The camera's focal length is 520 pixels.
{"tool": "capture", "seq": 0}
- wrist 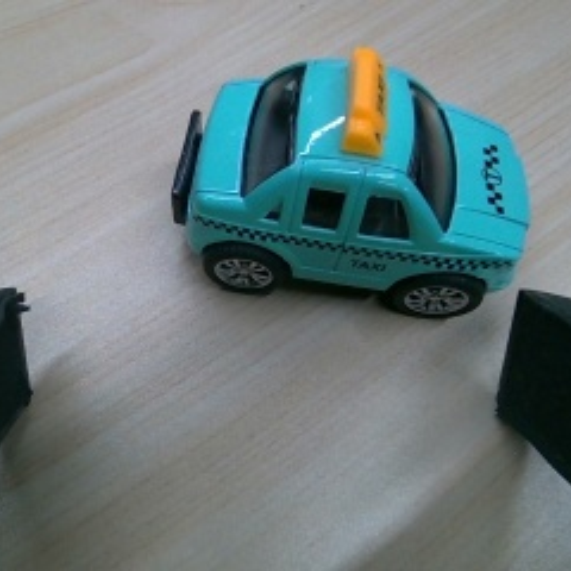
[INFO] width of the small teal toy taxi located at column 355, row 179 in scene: 0.04 m.
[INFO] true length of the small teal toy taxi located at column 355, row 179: 0.07 m.
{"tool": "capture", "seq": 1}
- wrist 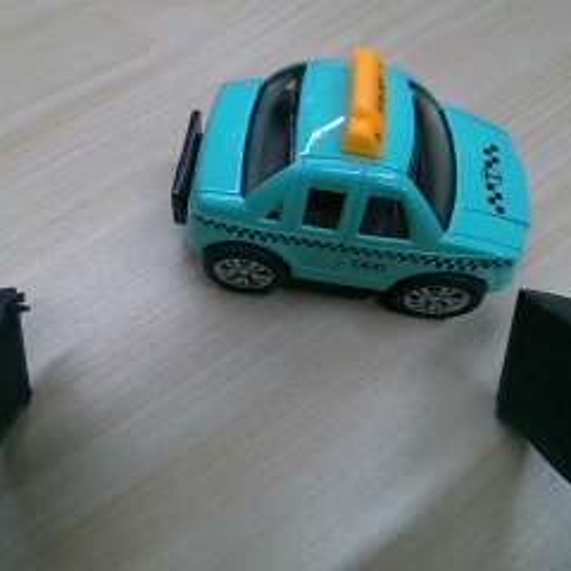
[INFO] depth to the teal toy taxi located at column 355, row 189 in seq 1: 0.09 m.
